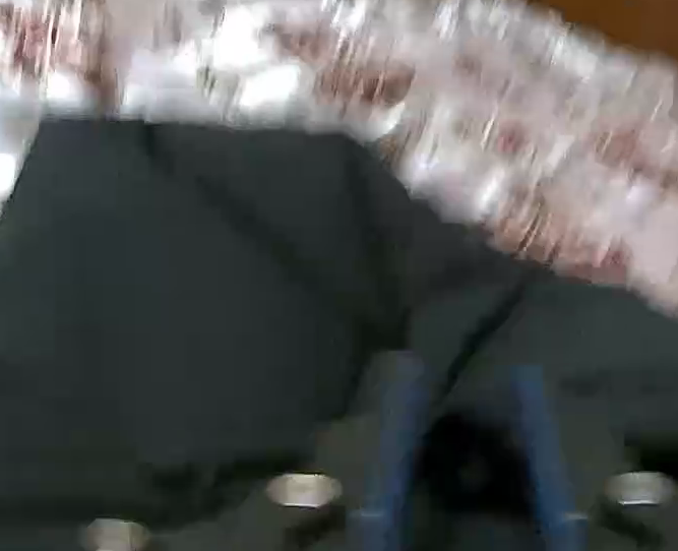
The z-distance from the camera to the spot at (488, 184) is 45 cm.
Comparing the spot at (535, 93) with the spot at (676, 255), the nearer to the camera is the spot at (676, 255).
By my estimate, the spot at (519, 121) is 58 cm from the camera.
The camera depth at the spot at (237, 97) is 40 cm.
The z-distance from the camera to the spot at (35, 109) is 27 cm.
The camera is separated from the spot at (32, 82) by 28 cm.
